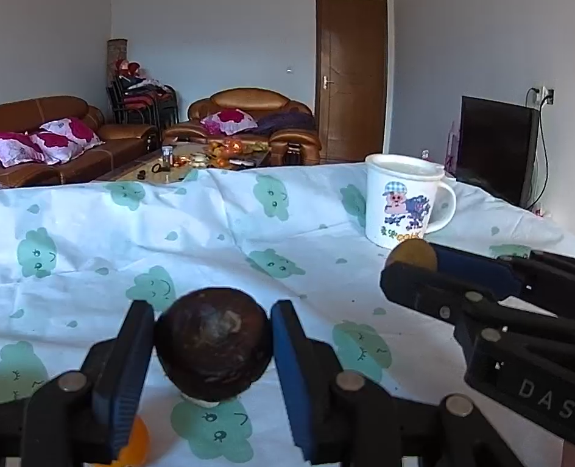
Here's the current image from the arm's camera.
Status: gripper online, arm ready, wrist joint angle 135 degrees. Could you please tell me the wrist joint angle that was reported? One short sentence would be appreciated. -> The reported wrist joint angle is 135 degrees.
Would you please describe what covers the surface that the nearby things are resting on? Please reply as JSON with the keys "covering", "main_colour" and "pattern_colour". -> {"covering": "cloth", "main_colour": "white", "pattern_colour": "green"}
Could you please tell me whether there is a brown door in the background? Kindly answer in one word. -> Yes
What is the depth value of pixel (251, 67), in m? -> approximately 4.05 metres
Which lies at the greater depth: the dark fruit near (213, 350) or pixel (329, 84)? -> pixel (329, 84)
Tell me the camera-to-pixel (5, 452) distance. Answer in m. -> approximately 0.05 metres
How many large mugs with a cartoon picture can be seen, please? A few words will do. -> Just one mug.
